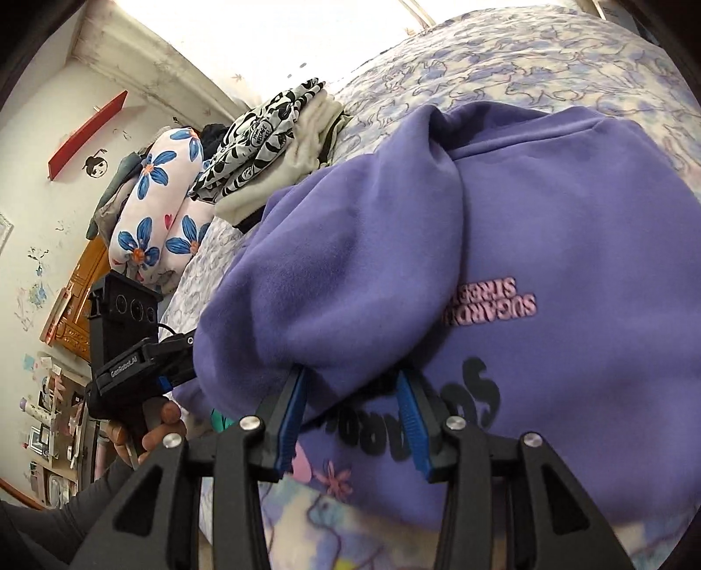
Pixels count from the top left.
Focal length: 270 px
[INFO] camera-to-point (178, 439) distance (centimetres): 6.4
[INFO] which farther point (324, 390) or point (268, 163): point (268, 163)
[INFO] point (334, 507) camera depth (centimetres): 11.6
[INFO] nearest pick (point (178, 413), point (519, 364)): point (519, 364)
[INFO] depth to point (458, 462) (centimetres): 5.8
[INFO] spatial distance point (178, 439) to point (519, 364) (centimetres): 12.6
